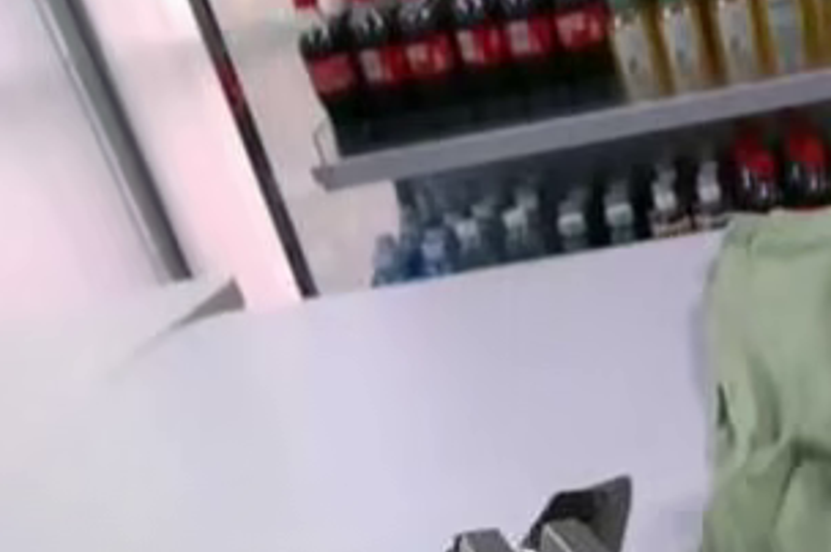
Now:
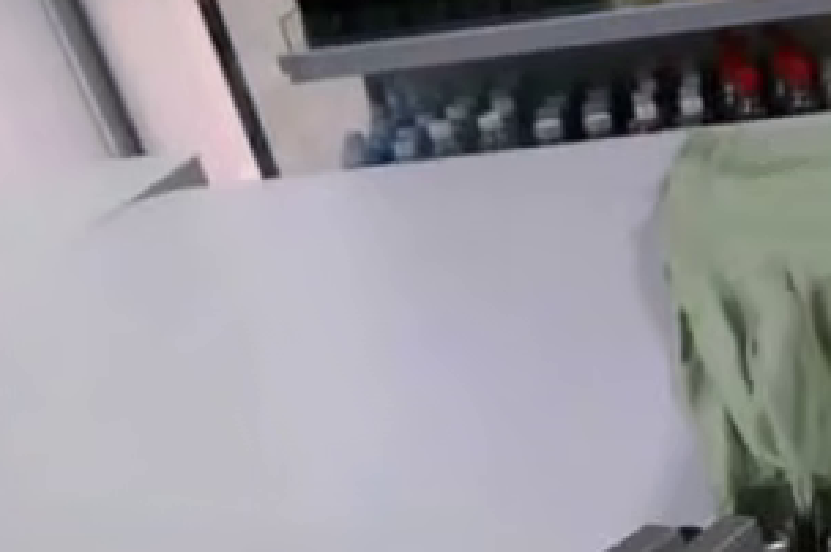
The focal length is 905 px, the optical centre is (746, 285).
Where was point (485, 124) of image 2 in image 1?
[510, 221]
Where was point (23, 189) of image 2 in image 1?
[70, 320]
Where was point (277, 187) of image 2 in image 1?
[317, 306]
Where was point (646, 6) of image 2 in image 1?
[662, 100]
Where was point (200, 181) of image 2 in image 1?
[239, 305]
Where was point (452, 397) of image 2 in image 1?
[472, 519]
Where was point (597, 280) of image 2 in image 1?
[611, 392]
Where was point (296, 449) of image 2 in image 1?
out of view
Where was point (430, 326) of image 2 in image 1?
[451, 446]
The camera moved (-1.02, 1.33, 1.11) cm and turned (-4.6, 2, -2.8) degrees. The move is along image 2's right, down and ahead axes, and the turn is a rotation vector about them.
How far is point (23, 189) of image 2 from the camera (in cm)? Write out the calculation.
Match in image 1: (70, 320)
Lens distortion: too large to triangulate
Depth: about 53.8 cm
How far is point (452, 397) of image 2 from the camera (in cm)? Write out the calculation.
Match in image 1: (472, 519)
Lens distortion: small
Corrected for the turn = (472, 519) rotated by (4.6, -2, 2.8) degrees = (433, 431)
Parallax in y = 431 - 397 = 34 px
Pixels from centre = 431 - 285 = 146 px
Depth = (focal length * move down - pixels from centre * move ahead) / parallax = (905 * 1.33 - 146 * 1.11) / 34 = (1203.65 - 162.06) / 34 = 1041.59 / 34 = 30.6 cm
